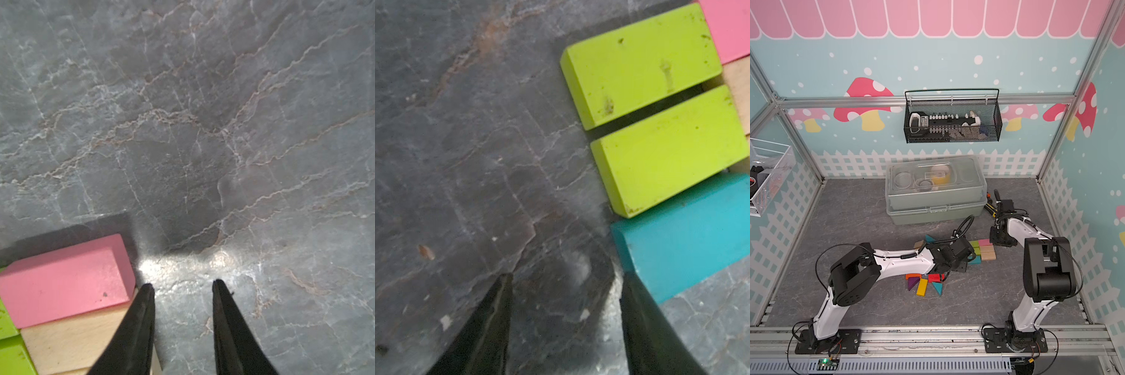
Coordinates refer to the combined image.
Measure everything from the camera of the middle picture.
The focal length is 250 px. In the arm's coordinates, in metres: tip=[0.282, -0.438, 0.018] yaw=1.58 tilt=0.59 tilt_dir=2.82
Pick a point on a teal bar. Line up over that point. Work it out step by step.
Teal bar: pixel (692, 236)
Where the gripper would land: (561, 286)
Gap right in the image ≈ 0.048 m
Gap up in the image ≈ 0.019 m
Image right, in the arm's axes = (cos(yaw), sin(yaw)) = (cos(1.58), sin(1.58)) = (-0.009, 1.000)
Image up, in the arm's axes = (-sin(yaw), cos(yaw)) = (-1.000, -0.009)
Move = gap right * image right + gap up * image up = 0.048 * (-0.009, 1.000) + 0.019 * (-1.000, -0.009) = (-0.019, 0.048) m
Target = tip + move = (0.282, -0.438) + (-0.019, 0.048) = (0.263, -0.390) m
Length of the move = sqrt((-0.019)^2 + 0.048^2) = 0.052 m
Lined up before the move (within 0.02 m)? 0.052 >= 0.02, so no
